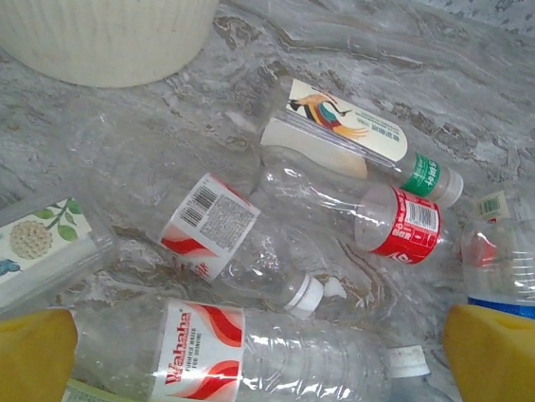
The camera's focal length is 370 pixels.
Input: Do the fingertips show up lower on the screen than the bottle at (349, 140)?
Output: Yes
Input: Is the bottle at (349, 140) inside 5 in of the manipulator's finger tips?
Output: No
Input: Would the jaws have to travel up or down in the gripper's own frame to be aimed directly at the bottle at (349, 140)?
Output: Down
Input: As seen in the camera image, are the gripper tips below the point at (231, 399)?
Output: No
